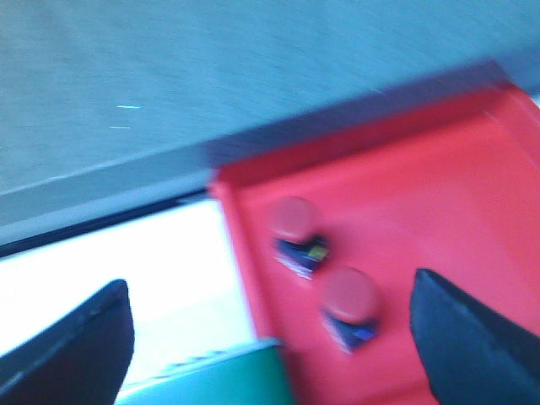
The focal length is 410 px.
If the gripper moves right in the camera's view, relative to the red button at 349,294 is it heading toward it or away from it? toward it
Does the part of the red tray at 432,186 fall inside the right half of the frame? yes
